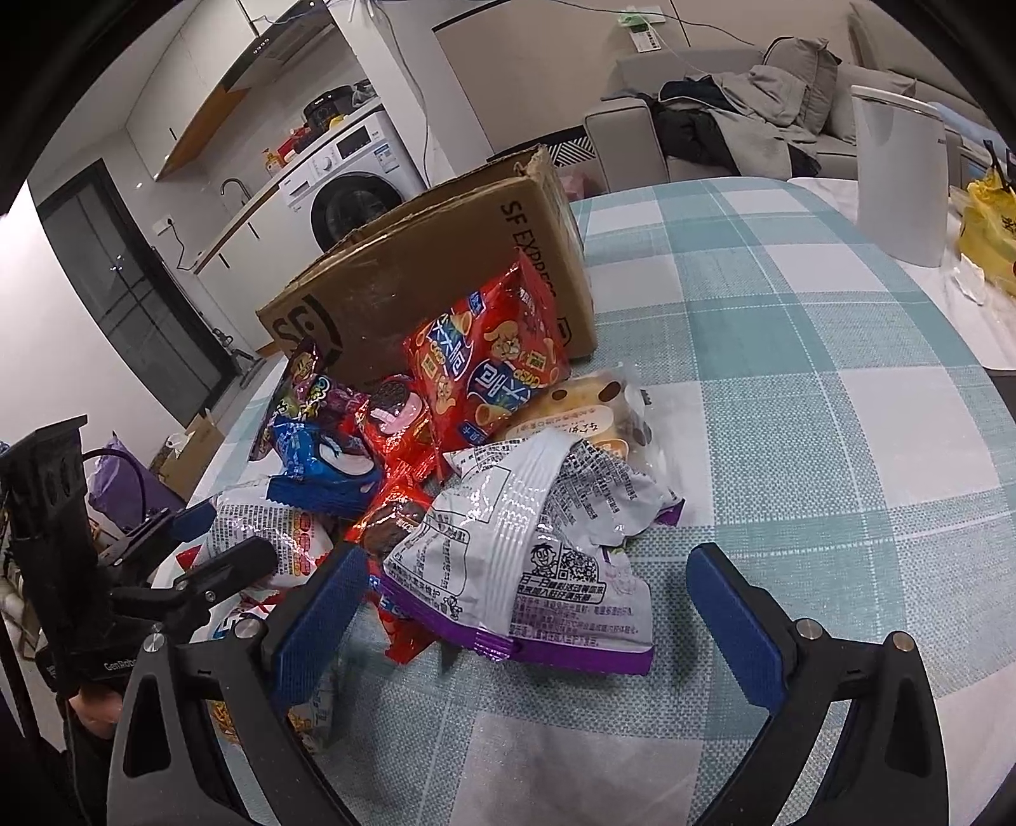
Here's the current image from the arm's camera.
To fit around the red cone-snack bag at pixel (481,359), the fingers should spread 82 mm.
Between the washing machine and the red cone-snack bag at pixel (481,359), the one lying at greater depth is the washing machine.
From where the picture was taken, the cardboard box at pixel (397,270) is about 203 mm away.
